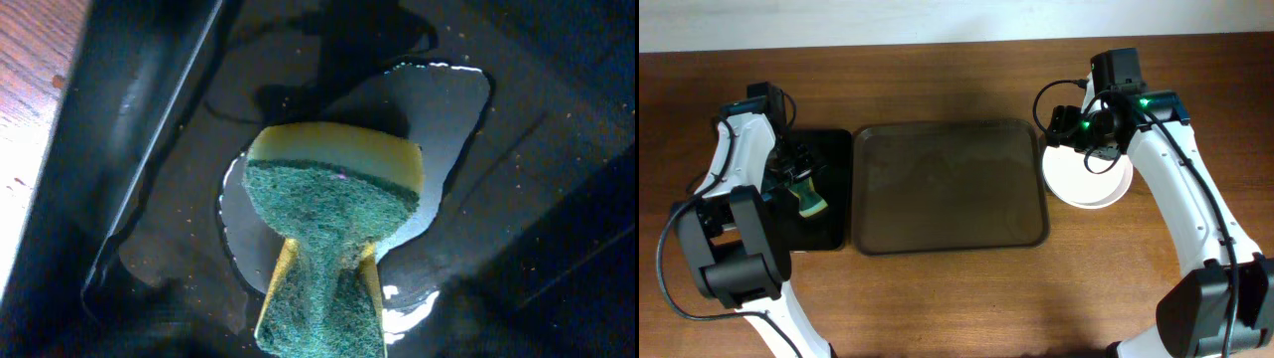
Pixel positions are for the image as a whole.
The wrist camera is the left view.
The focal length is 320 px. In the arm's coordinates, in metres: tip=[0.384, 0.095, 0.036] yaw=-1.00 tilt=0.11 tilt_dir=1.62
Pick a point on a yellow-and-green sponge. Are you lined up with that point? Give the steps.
Yellow-and-green sponge: pixel (332, 189)
Where the gripper would land: (319, 266)
Offset right in the picture: about 0.004 m
Offset up in the picture: about 0.031 m
Picture right, in the arm's axes = (cos(yaw), sin(yaw)) = (cos(-1.00), sin(-1.00)) = (0.540, -0.841)
Picture up, in the arm's axes = (-sin(yaw), cos(yaw)) = (0.841, 0.540)
Move = offset right * picture right + offset up * picture up = 0.004 * (0.540, -0.841) + 0.031 * (0.841, 0.540) = (0.028, 0.013) m
Goal = tip + move = (0.384, 0.095) + (0.028, 0.013) = (0.412, 0.108) m
Distance to move = sqrt(0.028^2 + 0.013^2) = 0.031 m
Lined up (within 0.02 m)? 0.031 >= 0.02, so no
